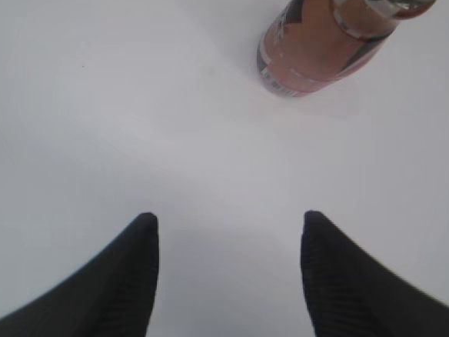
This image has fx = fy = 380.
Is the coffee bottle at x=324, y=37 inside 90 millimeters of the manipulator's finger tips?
nope
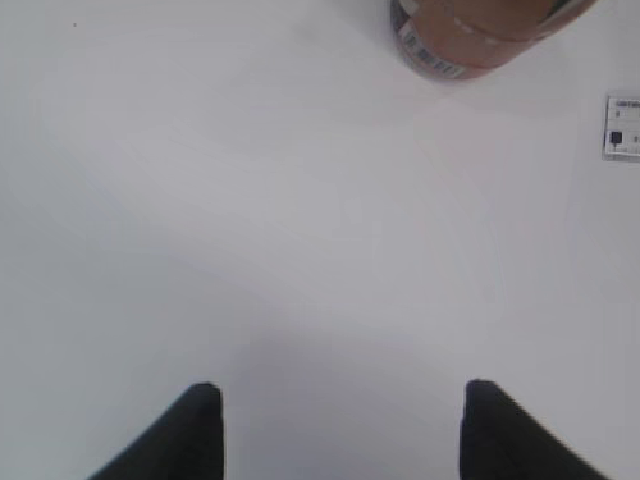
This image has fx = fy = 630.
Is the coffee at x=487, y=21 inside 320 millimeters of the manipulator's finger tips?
yep
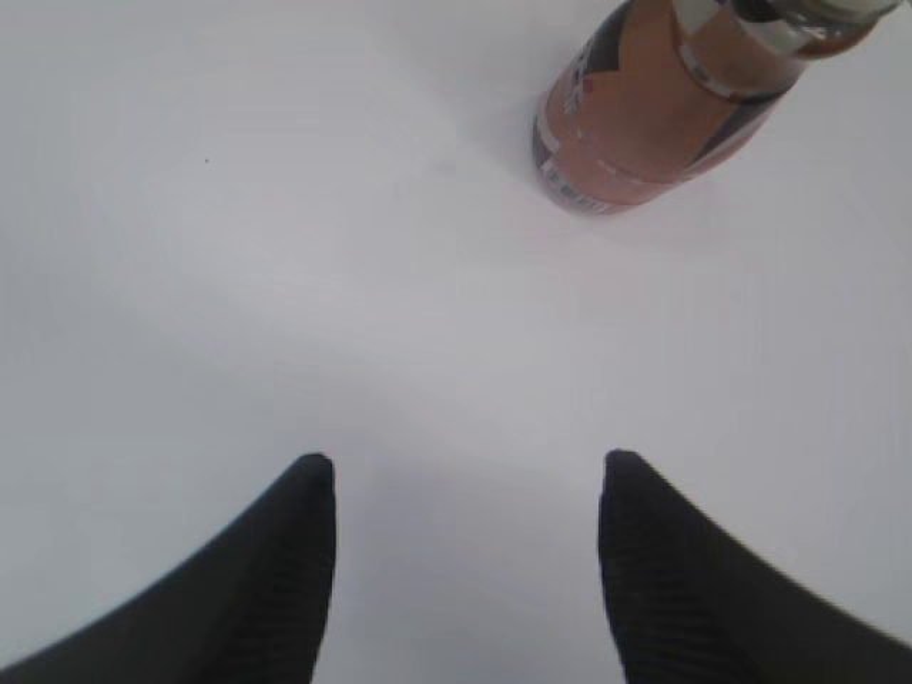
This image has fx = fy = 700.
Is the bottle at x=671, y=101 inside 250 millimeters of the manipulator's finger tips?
yep
